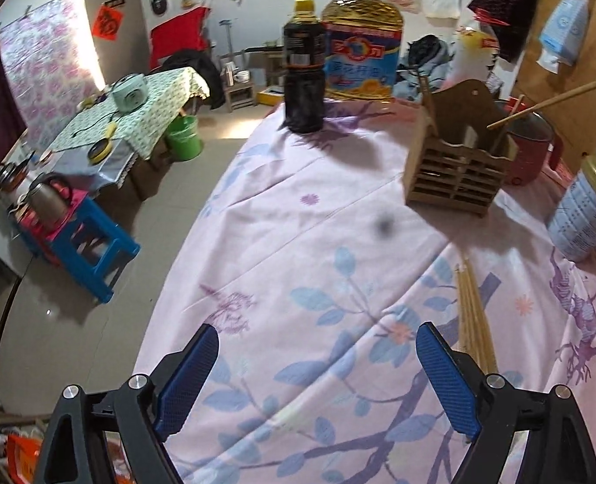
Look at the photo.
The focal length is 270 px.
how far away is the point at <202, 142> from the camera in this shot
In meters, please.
Roughly 1.834 meters.
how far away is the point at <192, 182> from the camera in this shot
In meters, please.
Roughly 1.565 meters.
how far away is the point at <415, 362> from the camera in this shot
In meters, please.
Roughly 0.246 meters.
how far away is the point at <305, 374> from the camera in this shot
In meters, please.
Roughly 0.246 meters.
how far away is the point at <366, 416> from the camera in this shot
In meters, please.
Roughly 0.217 meters.
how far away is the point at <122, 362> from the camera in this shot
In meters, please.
Roughly 0.930 meters.
